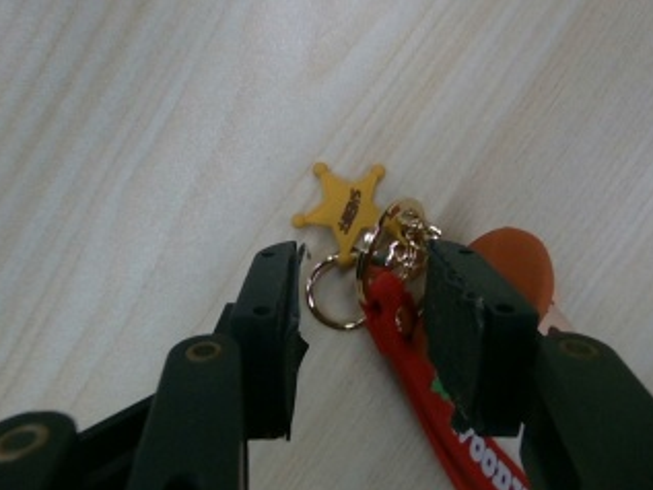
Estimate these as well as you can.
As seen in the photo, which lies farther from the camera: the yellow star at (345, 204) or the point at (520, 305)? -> yellow star at (345, 204)
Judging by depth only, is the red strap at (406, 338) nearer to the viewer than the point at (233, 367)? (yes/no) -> No.
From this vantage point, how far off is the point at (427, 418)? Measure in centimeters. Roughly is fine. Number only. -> 11
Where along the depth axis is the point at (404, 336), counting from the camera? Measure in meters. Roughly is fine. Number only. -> 0.11
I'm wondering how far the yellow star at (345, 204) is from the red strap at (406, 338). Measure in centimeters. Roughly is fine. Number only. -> 4
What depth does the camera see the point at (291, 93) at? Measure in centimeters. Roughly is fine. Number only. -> 13
